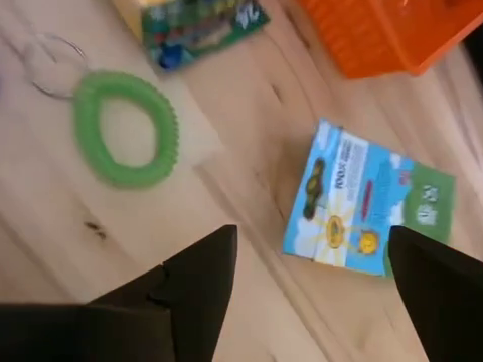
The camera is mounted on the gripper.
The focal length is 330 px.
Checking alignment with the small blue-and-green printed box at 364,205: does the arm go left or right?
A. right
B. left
A
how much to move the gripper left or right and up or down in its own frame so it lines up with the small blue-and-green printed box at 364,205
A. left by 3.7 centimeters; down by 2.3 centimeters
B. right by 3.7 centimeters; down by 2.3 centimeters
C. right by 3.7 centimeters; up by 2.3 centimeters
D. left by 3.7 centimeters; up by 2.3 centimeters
B
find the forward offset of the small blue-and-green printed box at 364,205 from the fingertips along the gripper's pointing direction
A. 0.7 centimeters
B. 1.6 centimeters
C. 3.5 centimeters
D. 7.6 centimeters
D
